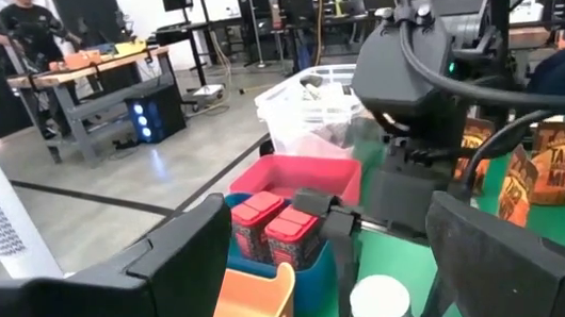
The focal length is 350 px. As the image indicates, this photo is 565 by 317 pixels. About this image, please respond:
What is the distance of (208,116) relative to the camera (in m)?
3.909

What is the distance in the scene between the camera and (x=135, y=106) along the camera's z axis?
329.9 cm

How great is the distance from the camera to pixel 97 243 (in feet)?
6.772

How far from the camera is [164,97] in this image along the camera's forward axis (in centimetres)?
340.8

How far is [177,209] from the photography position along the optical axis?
2.255 meters

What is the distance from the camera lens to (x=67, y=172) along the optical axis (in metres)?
3.130

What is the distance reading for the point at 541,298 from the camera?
60 millimetres

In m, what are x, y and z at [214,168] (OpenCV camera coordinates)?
(-0.520, 0.077, 2.701)

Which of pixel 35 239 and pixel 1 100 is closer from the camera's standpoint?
pixel 35 239

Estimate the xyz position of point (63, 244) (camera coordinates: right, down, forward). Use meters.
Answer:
(-1.310, 0.513, 2.116)

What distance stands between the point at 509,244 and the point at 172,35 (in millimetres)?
4089

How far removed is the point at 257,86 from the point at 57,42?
2227mm

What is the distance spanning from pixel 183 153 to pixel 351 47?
100.46 inches

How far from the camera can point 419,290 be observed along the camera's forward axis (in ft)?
1.283

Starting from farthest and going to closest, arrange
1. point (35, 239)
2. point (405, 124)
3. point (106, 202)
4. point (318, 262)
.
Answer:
1. point (106, 202)
2. point (35, 239)
3. point (318, 262)
4. point (405, 124)

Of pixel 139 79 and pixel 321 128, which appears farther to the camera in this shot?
pixel 139 79

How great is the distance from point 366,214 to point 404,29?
139 millimetres

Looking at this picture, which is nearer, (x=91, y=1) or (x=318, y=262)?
(x=318, y=262)

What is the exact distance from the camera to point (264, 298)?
381 millimetres

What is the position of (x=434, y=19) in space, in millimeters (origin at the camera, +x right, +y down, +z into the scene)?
(93, -85, 205)

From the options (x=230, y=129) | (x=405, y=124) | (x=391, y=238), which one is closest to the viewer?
(x=405, y=124)

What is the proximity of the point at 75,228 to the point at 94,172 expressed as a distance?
87.5 centimetres

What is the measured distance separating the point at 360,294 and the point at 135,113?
3.435 metres
